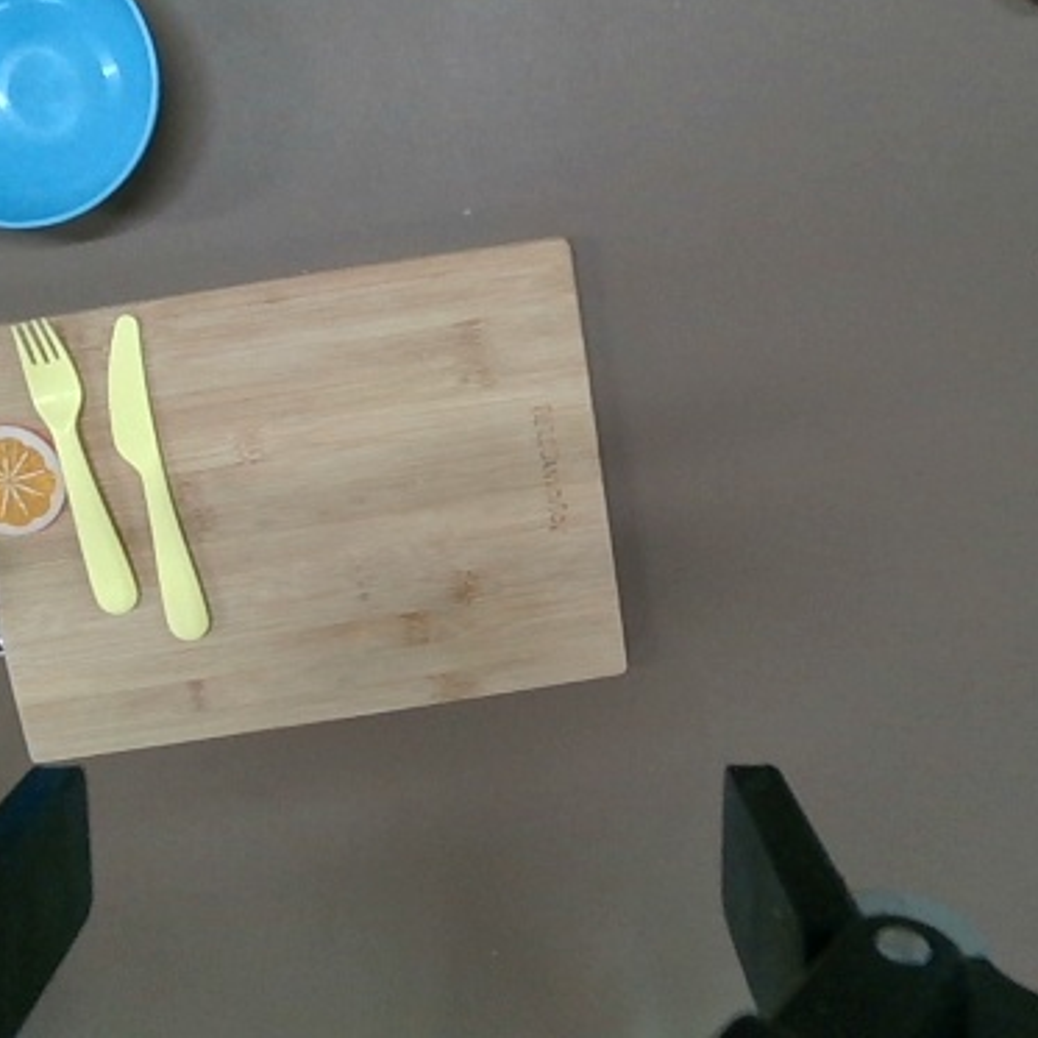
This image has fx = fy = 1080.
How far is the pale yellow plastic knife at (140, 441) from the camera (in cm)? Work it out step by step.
Real size ~ 16.5 cm
Edges: (114, 332), (188, 638)
Size in the image = sqrt((188 - 114)**2 + (638 - 332)**2) = 315 px
Depth = focal length * real size / size in the image = 1080 * 16.5 / 315 = 56.6 cm
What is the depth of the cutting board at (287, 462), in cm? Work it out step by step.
Real size ~ 23.6 cm
Edges: (261, 285), (327, 720)
Size in the image = sqrt((327 - 261)**2 + (720 - 285)**2) = 440 px
Depth = focal length * real size / size in the image = 1080 * 23.6 / 440 = 57.9 cm
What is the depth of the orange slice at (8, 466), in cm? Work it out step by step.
Real size ~ 5.6 cm
Edges: (8, 427), (8, 532)
Size in the image = 532 - 427 = 105 px
Depth = focal length * real size / size in the image = 1080 * 5.6 / 105 = 57.6 cm
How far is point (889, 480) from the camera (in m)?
0.586
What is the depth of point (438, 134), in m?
0.549
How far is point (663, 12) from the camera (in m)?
0.543
